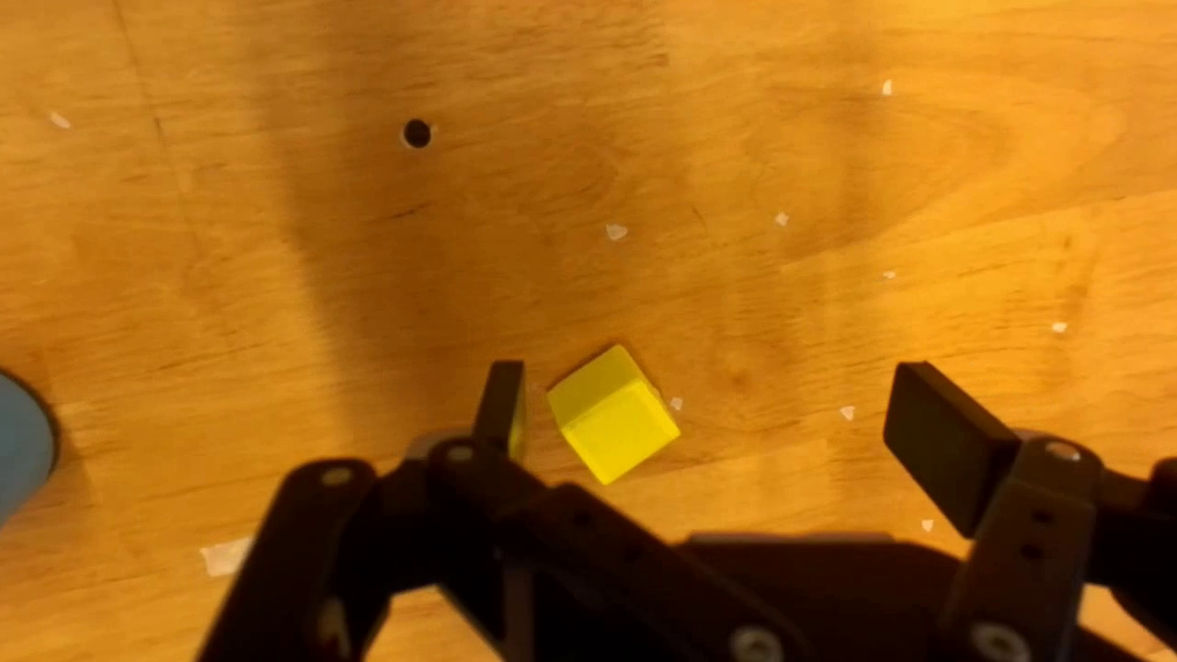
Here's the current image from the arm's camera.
(1) how wide would u say the cube is
Report lengths in centimeters.
Solution: 3.6 centimetres
(2) How much distance separates the camera from the cup? Report lengths in centimeters.
Solution: 22.4 centimetres
(3) How far from the camera would you say the cube is? Report lengths in centimeters.
Solution: 23.8 centimetres
